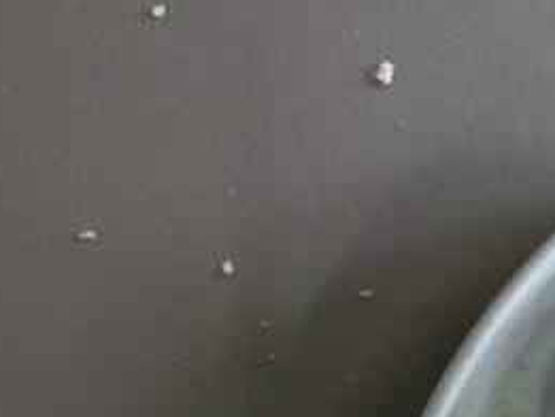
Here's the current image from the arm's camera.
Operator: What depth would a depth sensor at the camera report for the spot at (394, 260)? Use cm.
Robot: 17.1 cm
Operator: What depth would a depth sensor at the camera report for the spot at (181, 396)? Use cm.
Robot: 16.3 cm
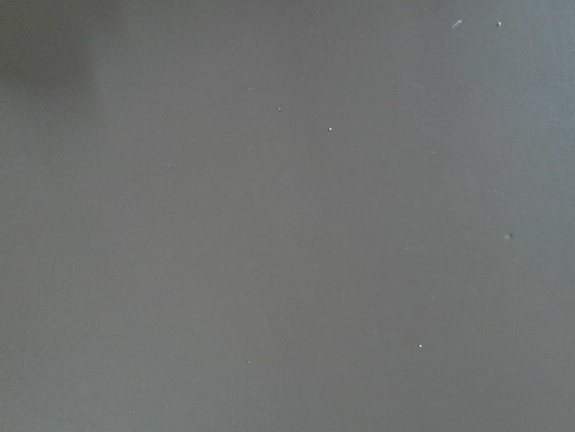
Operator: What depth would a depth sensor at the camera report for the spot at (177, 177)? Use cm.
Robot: 35.0 cm
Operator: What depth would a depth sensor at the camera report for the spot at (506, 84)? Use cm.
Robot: 34.9 cm
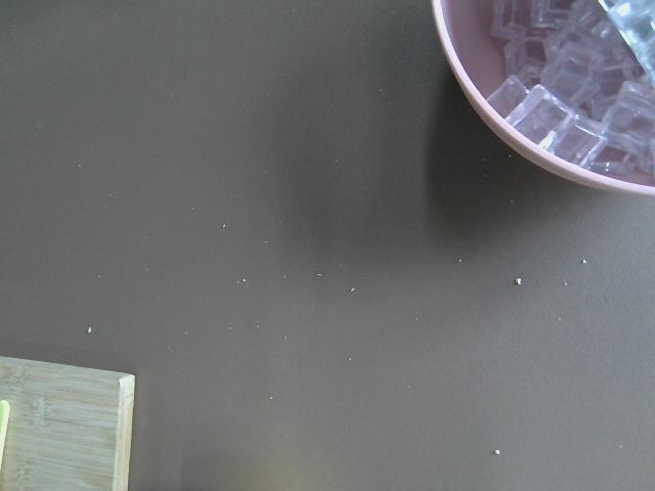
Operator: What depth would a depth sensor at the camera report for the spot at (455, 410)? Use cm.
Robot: 28.4 cm
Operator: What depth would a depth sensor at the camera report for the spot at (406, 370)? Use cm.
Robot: 29.2 cm
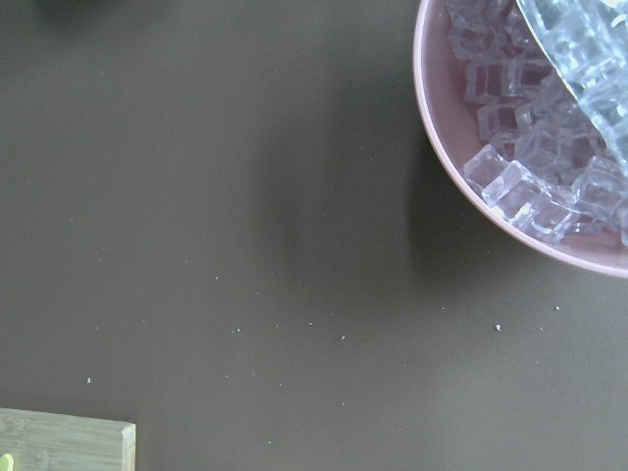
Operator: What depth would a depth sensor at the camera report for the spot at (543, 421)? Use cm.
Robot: 28.1 cm
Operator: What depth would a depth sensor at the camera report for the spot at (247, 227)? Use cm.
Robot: 32.3 cm
